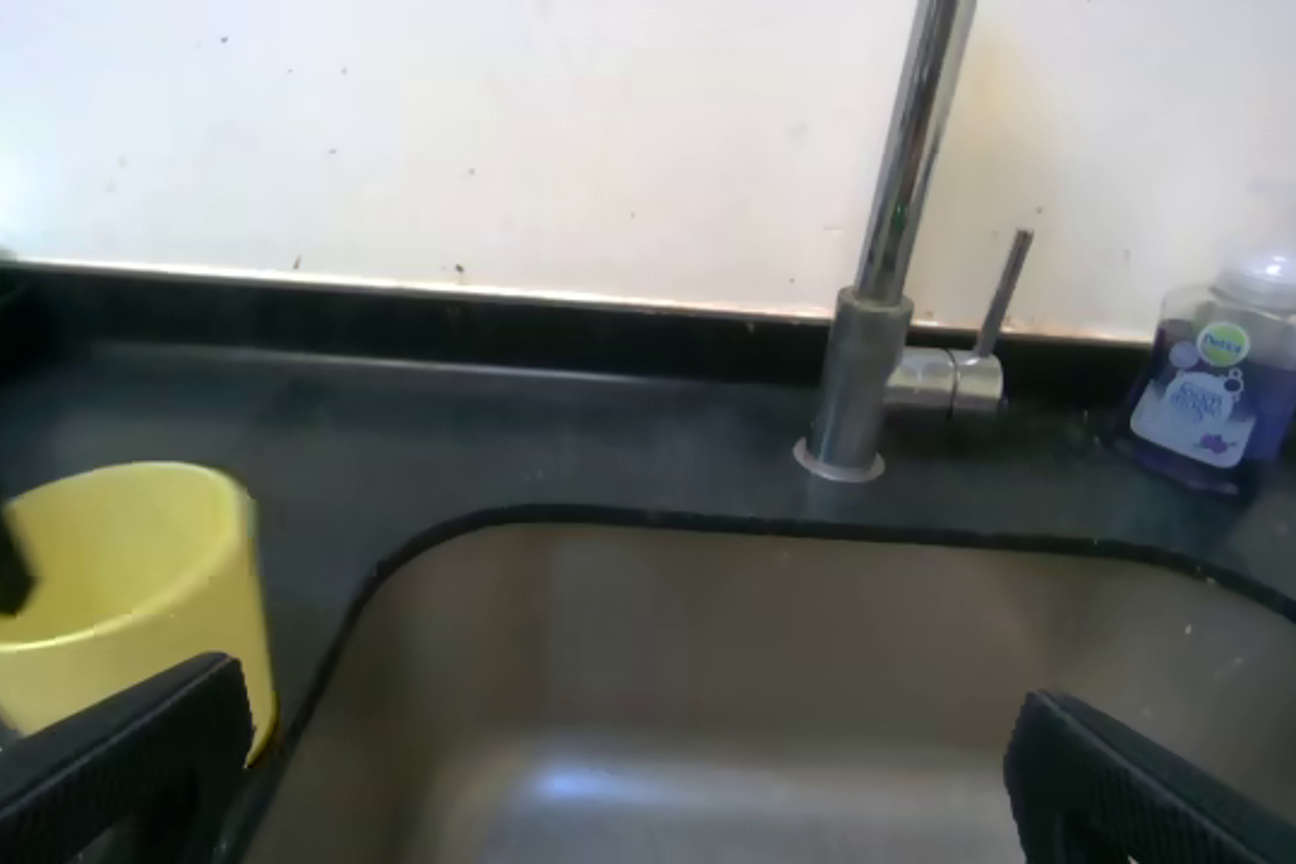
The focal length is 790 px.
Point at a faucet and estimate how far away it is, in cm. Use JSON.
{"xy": [927, 375], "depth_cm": 39.7}
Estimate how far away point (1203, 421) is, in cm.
43.0
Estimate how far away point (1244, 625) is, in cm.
36.5
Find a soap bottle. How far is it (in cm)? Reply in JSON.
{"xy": [1246, 344], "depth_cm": 41.0}
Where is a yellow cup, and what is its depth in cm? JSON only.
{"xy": [133, 531], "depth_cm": 23.9}
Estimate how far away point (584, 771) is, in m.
0.428
